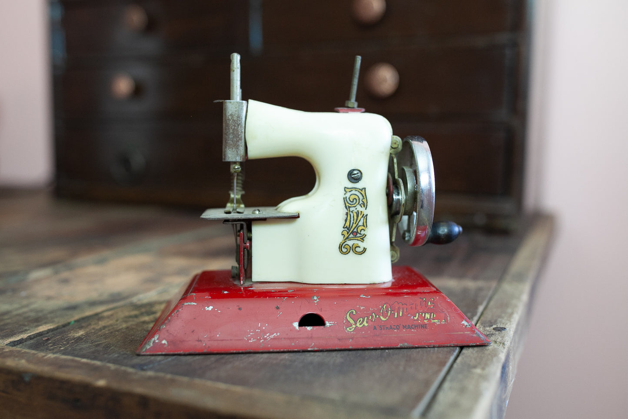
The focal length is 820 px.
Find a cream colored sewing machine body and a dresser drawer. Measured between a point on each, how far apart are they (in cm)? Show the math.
Cream colored sewing machine body: pixel (333, 200), depth ~ 43.2 cm
Dresser drawer: pixel (413, 90), depth ~ 77.3 cm
Offset in the image plane ~ 13.7 cm
Depth offset = 77.3 - 43.2 = 34.1 cm
Total distance = sqrt(offset in the image plane**2 + depth offset**2) = sqrt(13.7**2 + 34.1**2) = 36.7 cm
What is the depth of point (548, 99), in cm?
86.2
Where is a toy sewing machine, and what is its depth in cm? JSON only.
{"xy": [318, 243], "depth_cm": 43.2}
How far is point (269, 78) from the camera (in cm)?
84.3
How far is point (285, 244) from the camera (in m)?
0.436
